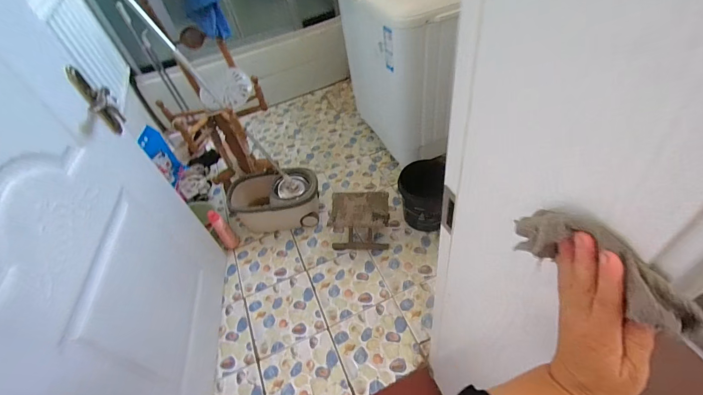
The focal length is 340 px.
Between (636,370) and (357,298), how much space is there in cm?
124.1

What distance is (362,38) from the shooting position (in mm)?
1649

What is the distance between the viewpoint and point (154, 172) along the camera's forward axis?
4.004ft

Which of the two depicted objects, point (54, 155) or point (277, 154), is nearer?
point (54, 155)

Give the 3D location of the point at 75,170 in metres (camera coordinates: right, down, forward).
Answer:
(-0.685, -0.066, 0.854)

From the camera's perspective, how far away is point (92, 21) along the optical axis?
1.658 m

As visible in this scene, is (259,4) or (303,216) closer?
(303,216)

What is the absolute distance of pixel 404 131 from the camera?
1.740 m

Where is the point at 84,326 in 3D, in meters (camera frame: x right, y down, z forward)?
(-0.623, 0.303, 0.801)

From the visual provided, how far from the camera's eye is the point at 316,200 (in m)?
1.738

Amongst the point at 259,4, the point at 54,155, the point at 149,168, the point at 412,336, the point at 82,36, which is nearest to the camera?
the point at 54,155

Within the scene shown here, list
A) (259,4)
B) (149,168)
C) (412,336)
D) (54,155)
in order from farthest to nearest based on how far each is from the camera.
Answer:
(259,4), (412,336), (149,168), (54,155)

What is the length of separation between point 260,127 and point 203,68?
0.881 meters

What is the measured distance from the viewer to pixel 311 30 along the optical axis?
7.657 feet

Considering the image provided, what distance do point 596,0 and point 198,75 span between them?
54.34 inches

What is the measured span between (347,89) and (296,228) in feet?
4.113

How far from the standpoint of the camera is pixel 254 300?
149.1 cm

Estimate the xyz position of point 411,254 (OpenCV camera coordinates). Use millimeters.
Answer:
(279, 268, 1567)

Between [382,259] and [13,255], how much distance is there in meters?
1.204

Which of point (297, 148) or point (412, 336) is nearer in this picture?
point (412, 336)

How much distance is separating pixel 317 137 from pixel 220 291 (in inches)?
44.89

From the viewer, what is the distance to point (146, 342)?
3.296ft

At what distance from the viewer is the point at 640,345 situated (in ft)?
0.854
